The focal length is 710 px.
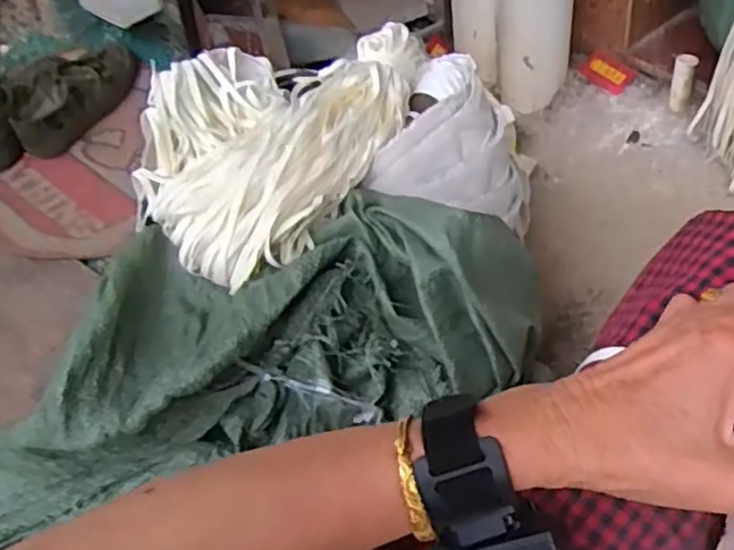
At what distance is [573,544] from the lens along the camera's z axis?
0.33 metres

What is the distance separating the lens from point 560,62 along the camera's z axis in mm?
1078

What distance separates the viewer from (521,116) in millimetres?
1102

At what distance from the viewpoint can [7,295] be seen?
1.08 m

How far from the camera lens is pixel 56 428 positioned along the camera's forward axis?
644 millimetres

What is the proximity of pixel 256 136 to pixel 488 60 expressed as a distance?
525 mm

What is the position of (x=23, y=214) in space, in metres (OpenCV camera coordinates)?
(-0.504, -0.089, 1.219)

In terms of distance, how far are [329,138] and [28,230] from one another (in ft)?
2.09

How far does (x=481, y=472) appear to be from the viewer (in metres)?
0.27

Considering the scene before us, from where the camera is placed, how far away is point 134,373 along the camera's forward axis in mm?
701

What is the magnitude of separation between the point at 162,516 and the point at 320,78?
2.072 ft

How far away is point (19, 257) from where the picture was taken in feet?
3.57

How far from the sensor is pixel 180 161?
79.3 centimetres

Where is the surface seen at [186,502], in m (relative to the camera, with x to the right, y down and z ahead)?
(-0.063, 0.085, 0.279)

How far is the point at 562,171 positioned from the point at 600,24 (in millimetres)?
255

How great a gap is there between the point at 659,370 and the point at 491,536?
0.333 feet

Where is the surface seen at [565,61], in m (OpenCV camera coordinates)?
(0.319, -0.336, 1.084)

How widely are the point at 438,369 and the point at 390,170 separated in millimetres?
219
